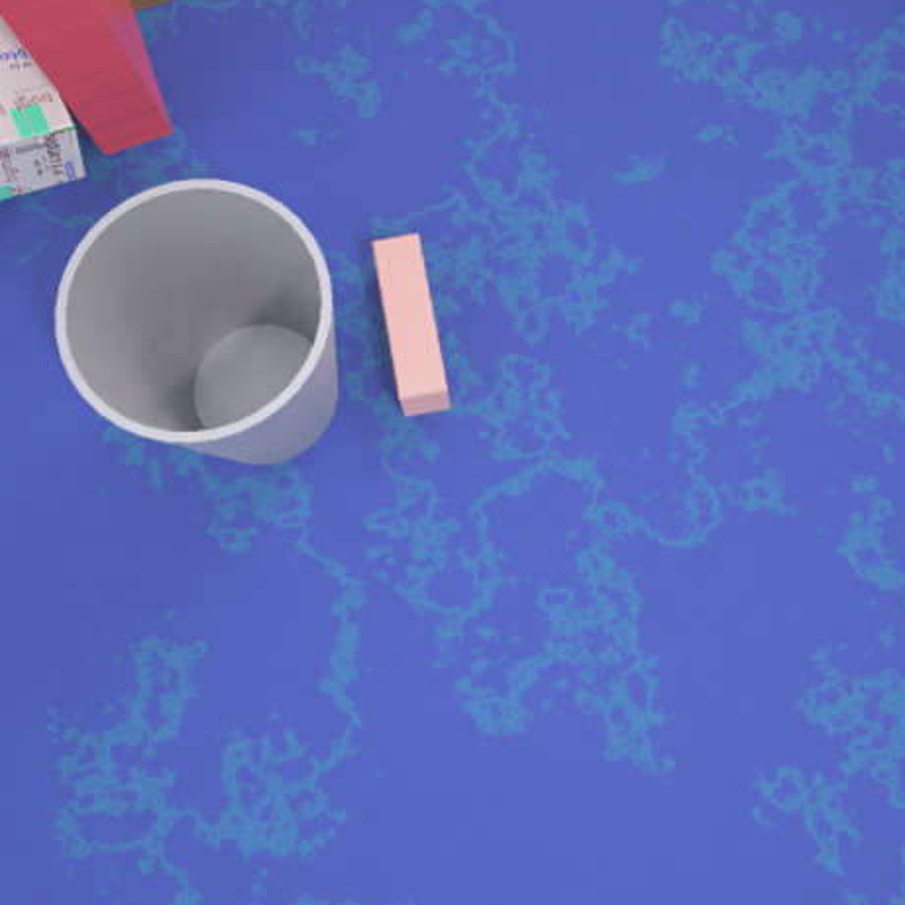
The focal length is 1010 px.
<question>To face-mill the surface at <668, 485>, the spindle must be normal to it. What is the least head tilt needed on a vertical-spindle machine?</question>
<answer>0°.</answer>
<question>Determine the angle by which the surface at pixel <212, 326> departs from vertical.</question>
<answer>8°.</answer>
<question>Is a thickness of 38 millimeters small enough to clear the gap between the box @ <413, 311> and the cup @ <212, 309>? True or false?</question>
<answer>False.</answer>
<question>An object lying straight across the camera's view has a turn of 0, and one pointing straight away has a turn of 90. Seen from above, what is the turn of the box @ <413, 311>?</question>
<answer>80°.</answer>
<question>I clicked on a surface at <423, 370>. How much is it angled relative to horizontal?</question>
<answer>0°.</answer>
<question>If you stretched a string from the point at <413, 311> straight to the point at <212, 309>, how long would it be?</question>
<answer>74 millimeters.</answer>
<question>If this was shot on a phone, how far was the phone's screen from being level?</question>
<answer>12°.</answer>
